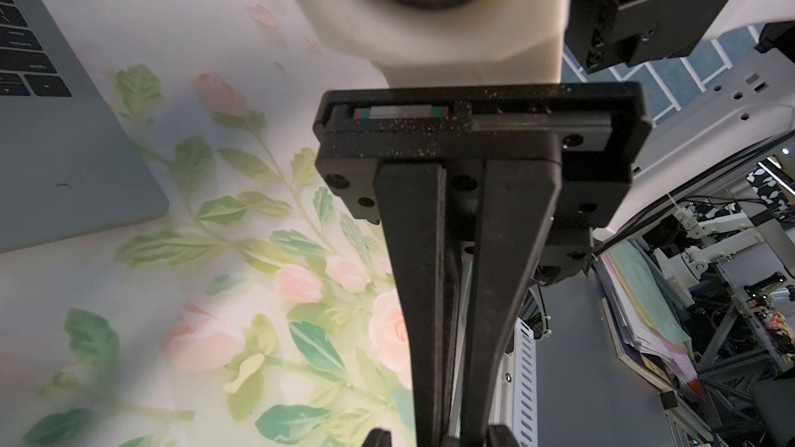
(1) Could you tell me the side and height adjustment to line the gripper up with the silver-grey laptop at (33, 145)?
A) 9.2 inches right; 1.6 inches down
B) 9.2 inches right; 1.6 inches up
C) 9.2 inches left; 1.6 inches up
D) 9.2 inches left; 1.6 inches down
Solution: C)
(2) How much farther forward along the gripper's pointing direction is the silver-grey laptop at (33, 145) than the fingertips?
A) 5.5 inches
B) 2.5 inches
Solution: A)
